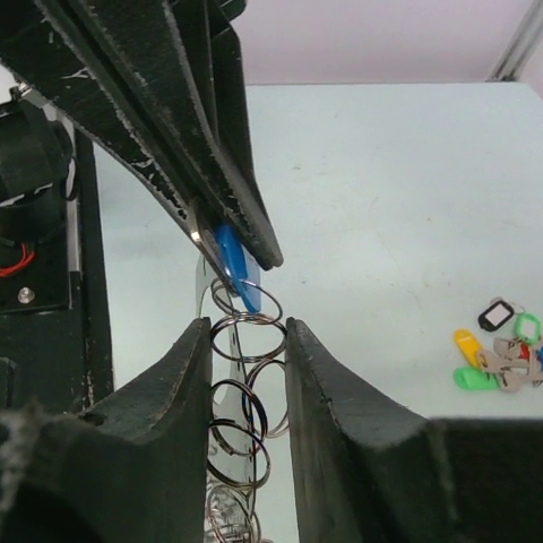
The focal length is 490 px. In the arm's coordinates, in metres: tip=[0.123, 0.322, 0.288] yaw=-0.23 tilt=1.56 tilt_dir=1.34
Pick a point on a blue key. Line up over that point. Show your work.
Blue key: at (231, 255)
Spot straight below the gripper: (205, 523)
Error right in the picture ≈ -0.008 m, after correcting for the viewing angle (in raw pixels, the point is right of the landing spot)
Error up in the picture ≈ 0.005 m
Picture right, in the arm's axes = (cos(yaw), sin(yaw)) = (cos(-0.23), sin(-0.23)) = (0.974, -0.228)
Picture up, in the arm's axes = (-sin(yaw), cos(yaw)) = (0.228, 0.974)
Move = error right × picture right + error up × picture up = -0.008 × (0.974, -0.228) + 0.005 × (0.228, 0.974) = (-0.007, 0.007) m
Target = tip + move = (0.123, 0.322) + (-0.007, 0.007) = (0.116, 0.329) m
Distance to move = √((-0.007)² + 0.007²) = 0.010 m
Already lined up (within 0.02 m)? 0.010 < 0.02, so yes
